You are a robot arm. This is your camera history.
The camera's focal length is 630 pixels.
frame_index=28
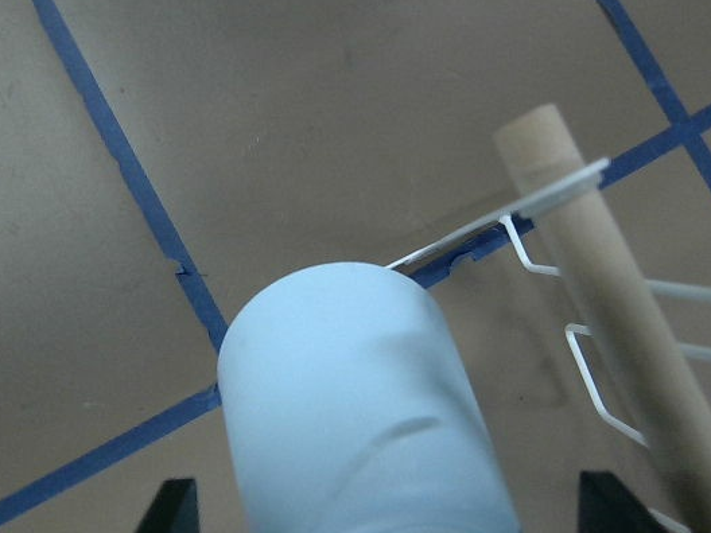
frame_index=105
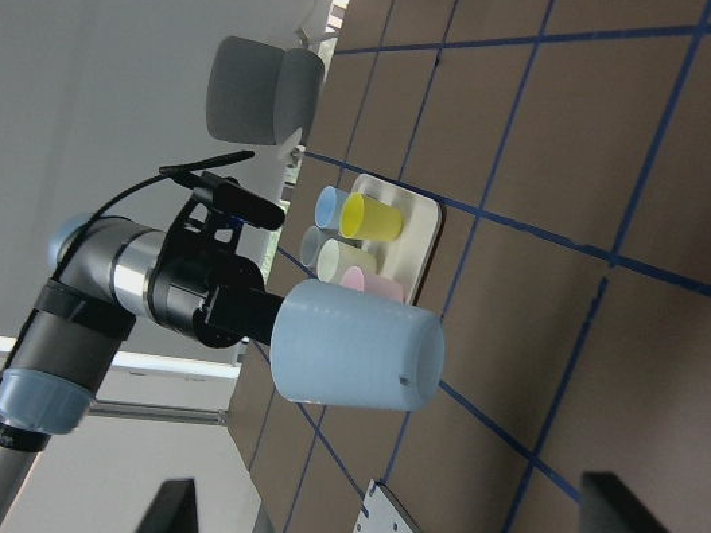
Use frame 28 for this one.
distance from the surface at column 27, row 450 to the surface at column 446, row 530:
0.226 meters
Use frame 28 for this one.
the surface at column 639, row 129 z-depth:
0.301 meters
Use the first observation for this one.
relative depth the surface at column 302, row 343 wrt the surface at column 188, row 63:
-0.131 meters
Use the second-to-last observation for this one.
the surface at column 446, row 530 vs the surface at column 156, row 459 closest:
the surface at column 446, row 530
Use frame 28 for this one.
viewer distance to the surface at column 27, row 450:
0.277 meters
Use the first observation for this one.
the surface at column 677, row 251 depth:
0.298 meters
